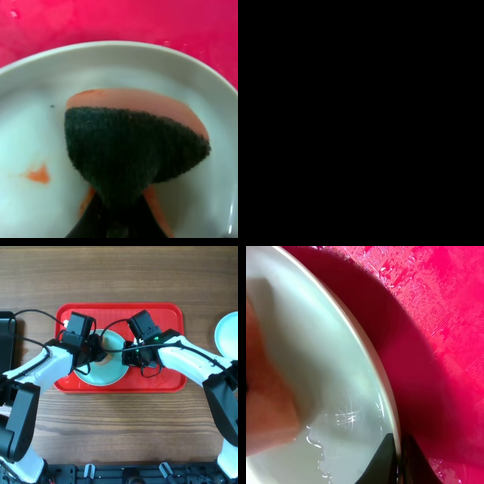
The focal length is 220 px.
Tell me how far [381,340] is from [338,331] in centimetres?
1.8

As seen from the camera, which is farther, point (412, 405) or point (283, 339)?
point (283, 339)

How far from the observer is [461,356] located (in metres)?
0.074

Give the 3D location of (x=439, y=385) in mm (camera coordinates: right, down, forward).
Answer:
(29, 8, 81)

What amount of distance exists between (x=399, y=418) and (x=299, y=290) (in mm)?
71

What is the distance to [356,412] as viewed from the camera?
101 millimetres

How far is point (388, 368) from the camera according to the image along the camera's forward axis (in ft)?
0.296

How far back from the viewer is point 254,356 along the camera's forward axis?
0.388ft

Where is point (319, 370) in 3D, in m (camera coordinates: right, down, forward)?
(-0.021, 0.002, 0.105)

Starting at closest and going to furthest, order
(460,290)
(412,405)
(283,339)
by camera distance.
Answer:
(460,290) < (412,405) < (283,339)

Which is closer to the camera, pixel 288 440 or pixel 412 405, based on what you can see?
pixel 412 405

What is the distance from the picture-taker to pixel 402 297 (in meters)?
0.080

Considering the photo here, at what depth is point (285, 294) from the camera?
0.102m

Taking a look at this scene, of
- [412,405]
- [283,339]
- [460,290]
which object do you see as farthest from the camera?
[283,339]

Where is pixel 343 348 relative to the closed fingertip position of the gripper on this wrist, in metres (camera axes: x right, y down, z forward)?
(-0.024, -0.041, 0.000)

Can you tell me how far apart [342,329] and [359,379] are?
22mm

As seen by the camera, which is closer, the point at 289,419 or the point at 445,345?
the point at 445,345

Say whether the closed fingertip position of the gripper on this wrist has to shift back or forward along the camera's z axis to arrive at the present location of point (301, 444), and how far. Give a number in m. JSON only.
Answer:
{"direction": "forward", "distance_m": 0.034}

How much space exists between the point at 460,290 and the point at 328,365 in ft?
0.209

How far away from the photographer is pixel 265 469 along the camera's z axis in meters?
0.149

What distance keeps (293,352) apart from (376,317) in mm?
47

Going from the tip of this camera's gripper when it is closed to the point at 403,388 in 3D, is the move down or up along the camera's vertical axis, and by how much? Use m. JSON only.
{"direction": "up", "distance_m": 0.025}

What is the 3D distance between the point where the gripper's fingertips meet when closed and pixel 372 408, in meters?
0.019

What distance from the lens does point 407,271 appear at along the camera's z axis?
3.01 inches

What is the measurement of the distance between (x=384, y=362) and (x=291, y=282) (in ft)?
0.175

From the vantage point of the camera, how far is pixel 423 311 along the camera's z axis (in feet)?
0.253

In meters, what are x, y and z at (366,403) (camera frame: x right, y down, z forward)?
(0.001, 0.017, 0.096)
